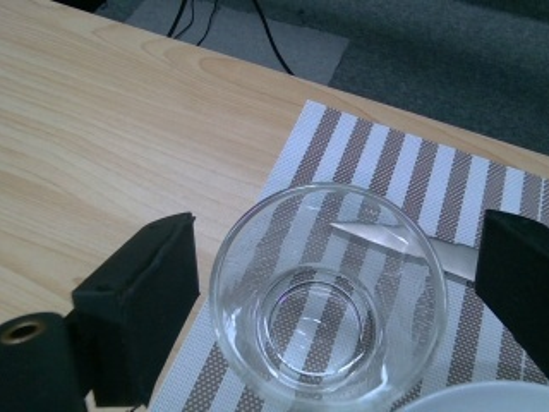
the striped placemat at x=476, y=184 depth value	224 millimetres
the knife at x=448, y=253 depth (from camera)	198 millimetres
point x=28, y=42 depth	293 millimetres
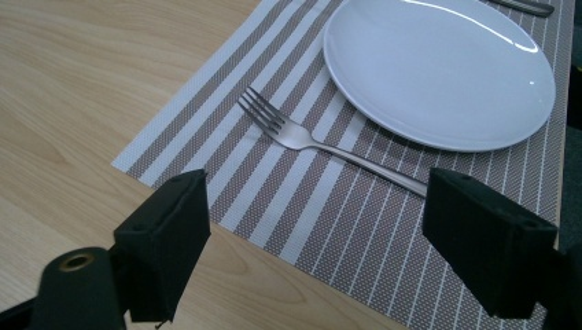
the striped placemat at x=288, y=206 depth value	209 millimetres
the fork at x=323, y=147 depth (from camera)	228 millimetres
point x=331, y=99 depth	256 millimetres
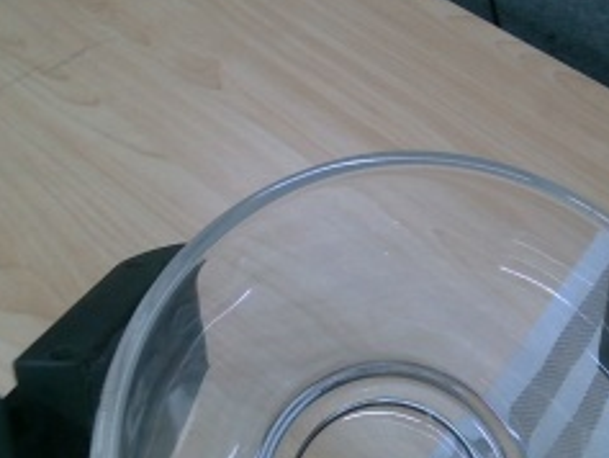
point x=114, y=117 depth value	359 millimetres
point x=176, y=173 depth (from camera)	334 millimetres
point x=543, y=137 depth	345 millimetres
